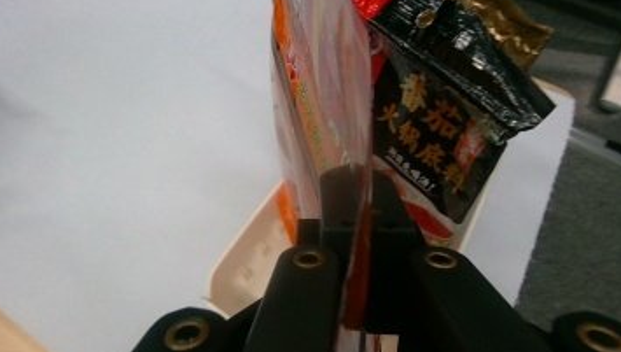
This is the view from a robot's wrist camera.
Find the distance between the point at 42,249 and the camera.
roughly 33.3 centimetres
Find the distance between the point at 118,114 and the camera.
roughly 41.6 centimetres
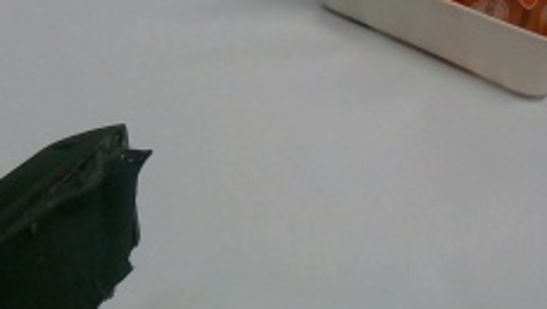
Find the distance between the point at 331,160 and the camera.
roughly 27.7 centimetres
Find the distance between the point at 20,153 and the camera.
roughly 25.8 centimetres
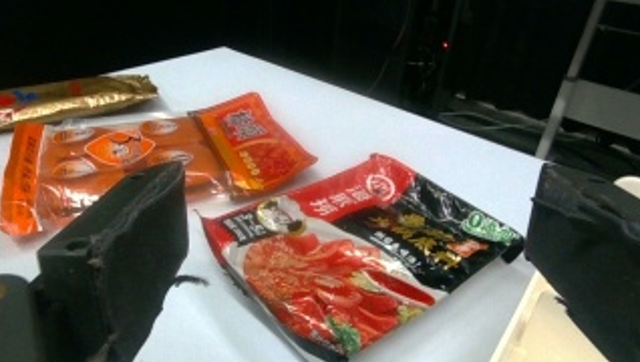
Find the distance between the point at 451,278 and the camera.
roughly 29.4 centimetres
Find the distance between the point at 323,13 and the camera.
roughly 152.0 centimetres
